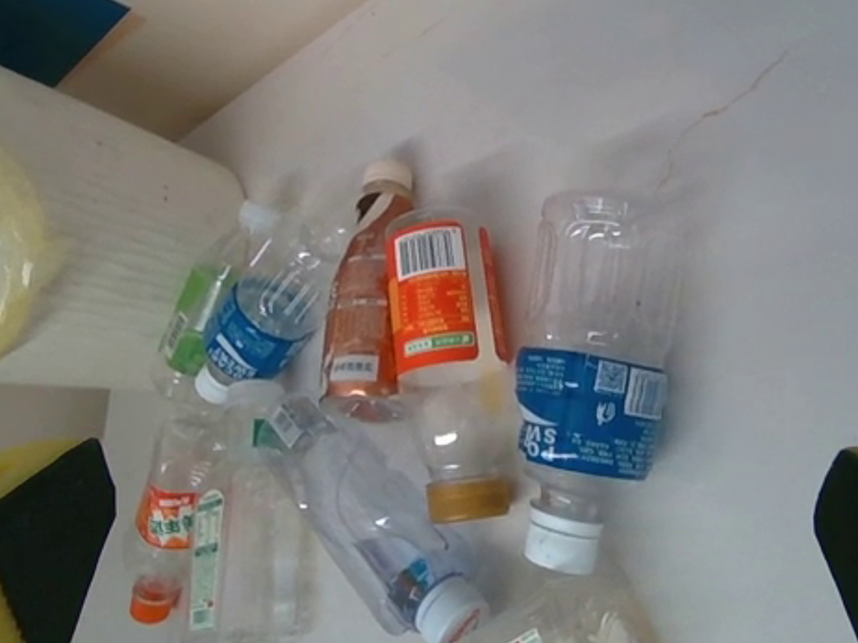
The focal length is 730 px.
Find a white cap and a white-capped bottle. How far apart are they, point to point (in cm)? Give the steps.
White cap: at (562, 543), depth ≈ 29.7 cm
White-capped bottle: at (592, 380), depth ≈ 29.3 cm
Gap across the image ≈ 6.9 cm
Depth gap = 29.7 - 29.3 = 0.4 cm
Distance = √(gap across the image² + depth gap²) = √(6.9² + 0.4²) = 6.9 cm
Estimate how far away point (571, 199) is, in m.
0.329
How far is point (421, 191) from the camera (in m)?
0.488
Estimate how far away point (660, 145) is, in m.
0.368
